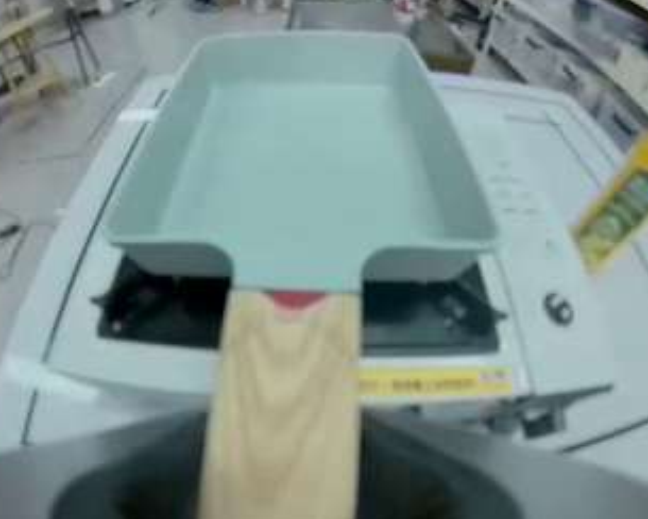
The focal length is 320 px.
The point at (x=442, y=7) is less than 200 inches from camera, true? Return a boolean.
Answer: True
How far off is the point at (x=428, y=379) from the point at (x=532, y=181)? Tell me briefly.
Answer: Just about 7.4 inches.
What's the z-distance of the point at (x=151, y=43) from the camera? Tell me briefly.
Answer: I'd estimate 100.4 inches.
